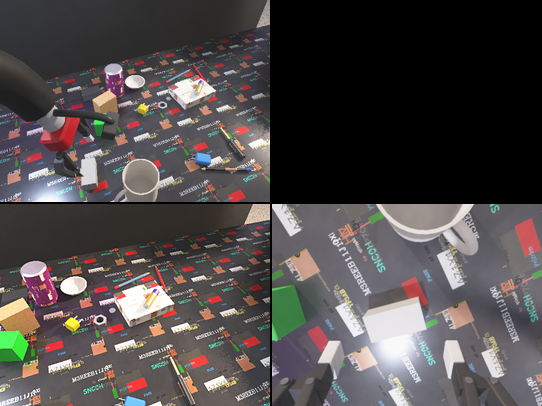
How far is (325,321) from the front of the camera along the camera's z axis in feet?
0.909

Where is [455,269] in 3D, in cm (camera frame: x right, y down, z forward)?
(6.6, -4.9, 25.1)

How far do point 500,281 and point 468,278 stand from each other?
0.144 feet

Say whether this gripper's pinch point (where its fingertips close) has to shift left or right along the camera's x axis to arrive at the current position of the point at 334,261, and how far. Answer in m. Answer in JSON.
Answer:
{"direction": "left", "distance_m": 0.089}

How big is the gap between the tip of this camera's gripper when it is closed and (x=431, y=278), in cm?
13.8

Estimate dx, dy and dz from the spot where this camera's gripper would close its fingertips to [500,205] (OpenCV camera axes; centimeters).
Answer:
(12.7, -15.9, 8.2)

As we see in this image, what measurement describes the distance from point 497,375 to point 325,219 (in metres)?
0.340

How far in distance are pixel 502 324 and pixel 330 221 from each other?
0.913 ft

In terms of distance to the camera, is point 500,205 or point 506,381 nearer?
point 500,205

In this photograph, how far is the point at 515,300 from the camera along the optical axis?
0.261m

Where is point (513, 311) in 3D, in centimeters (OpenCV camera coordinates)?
(15.3, 1.0, 26.5)

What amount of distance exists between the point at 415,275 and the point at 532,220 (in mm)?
162

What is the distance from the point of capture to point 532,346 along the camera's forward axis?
279 millimetres

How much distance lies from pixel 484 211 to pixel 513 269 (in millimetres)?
85

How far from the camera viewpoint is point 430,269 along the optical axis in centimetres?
25.2

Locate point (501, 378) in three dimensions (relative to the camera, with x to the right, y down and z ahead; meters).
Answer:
(0.151, 0.118, 0.295)

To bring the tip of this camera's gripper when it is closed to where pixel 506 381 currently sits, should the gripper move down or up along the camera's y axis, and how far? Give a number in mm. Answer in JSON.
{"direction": "down", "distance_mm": 88}

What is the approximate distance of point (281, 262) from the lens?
10.07 inches

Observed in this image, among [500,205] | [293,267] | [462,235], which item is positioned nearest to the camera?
[462,235]

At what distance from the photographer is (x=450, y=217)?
0.757 ft

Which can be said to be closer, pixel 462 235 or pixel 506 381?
pixel 462 235

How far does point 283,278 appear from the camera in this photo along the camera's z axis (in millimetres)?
261

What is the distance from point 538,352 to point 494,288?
0.126 m

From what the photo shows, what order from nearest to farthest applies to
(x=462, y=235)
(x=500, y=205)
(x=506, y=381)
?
1. (x=462, y=235)
2. (x=500, y=205)
3. (x=506, y=381)

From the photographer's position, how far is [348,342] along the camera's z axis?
0.286m

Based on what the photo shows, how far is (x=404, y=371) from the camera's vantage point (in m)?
0.296

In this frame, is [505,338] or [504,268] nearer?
[504,268]
